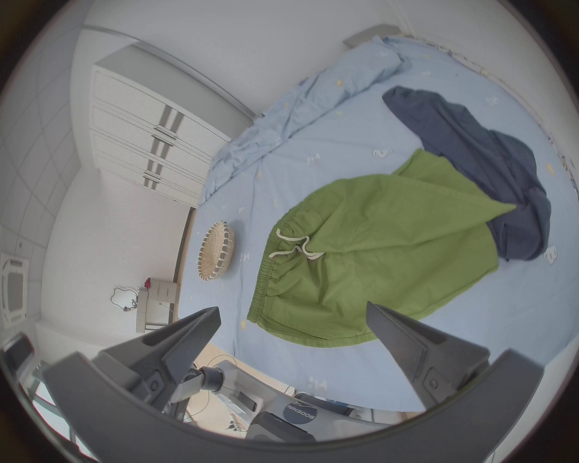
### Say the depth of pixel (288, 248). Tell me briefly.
About 37 cm.

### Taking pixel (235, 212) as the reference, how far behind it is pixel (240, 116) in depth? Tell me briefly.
That's about 63 cm.

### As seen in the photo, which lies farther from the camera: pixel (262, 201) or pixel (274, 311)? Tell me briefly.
Pixel (262, 201) sits farther back.

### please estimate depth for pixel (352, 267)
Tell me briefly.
The depth is 31 cm.

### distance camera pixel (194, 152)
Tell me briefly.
It's roughly 132 cm from the lens.

